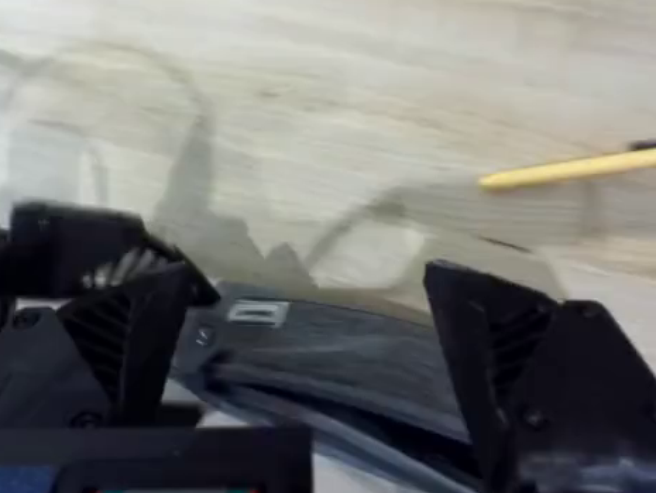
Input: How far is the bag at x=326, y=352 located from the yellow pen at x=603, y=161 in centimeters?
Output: 18.6cm
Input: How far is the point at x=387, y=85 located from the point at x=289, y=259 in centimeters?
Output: 12.4cm
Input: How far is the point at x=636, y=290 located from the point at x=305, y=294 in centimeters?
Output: 19.0cm
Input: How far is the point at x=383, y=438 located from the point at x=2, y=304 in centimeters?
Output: 17.0cm
